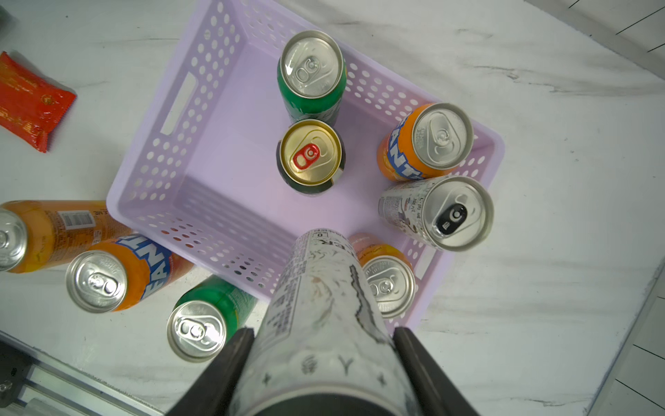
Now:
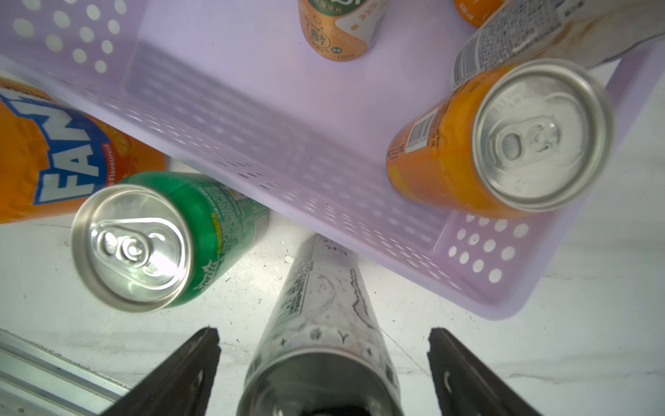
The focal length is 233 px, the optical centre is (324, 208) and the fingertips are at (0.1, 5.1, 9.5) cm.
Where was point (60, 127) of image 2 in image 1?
[153, 256]
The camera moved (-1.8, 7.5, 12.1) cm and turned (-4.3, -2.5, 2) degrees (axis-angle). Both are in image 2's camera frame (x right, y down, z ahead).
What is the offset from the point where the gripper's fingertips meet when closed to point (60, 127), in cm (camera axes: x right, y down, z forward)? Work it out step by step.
Same point in image 1: (153, 256)
Lens distortion: small
With the camera's turn undone = (153, 256) rotated by (4.3, 2.5, -2) degrees = (172, 242)
Disparity in y = 242 − 127 = 115 px
Pixels from centre = 242 − 208 = 34 px
Depth = (focal length × move down − pixels from centre × move ahead) ÷ disparity = (233 × 7.5 − 34 × 12.1) ÷ 115 = (1747.5 − 411.4) ÷ 115 = 1336.1 ÷ 115 = 11.6 cm
Right of the camera ≈ -13.2 cm
Down from the camera ≈ -3.8 cm
Offset = (right, down, depth) − fingertips = (-13.2, -3.8, 11.6) − (0.1, 5.1, 9.5) = (-13.3, -8.9, 2.1) cm
Between the fingers? no
